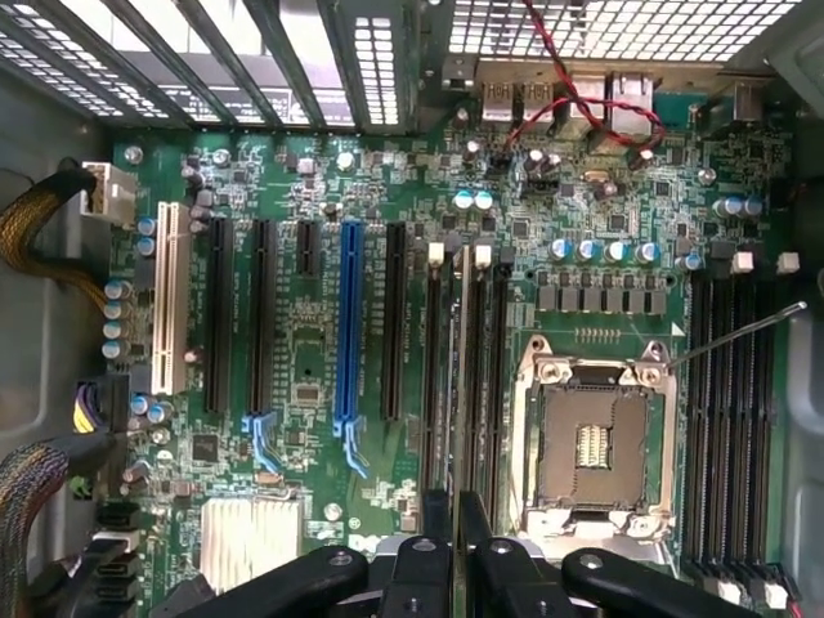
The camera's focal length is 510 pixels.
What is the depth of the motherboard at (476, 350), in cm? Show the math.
Actual span ≈ 31.5 cm
Opposite edges: (120, 372), (780, 332)
Span in pixels = sqrt((780 - 120)^2 + (372 - 332)^2) = 661 px
Distance from the camera = focal length * actual span / span in pixels = 510 * 31.5 / 661 = 24.3 cm
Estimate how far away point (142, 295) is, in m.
0.24
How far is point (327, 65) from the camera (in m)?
0.18
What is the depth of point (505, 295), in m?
0.23
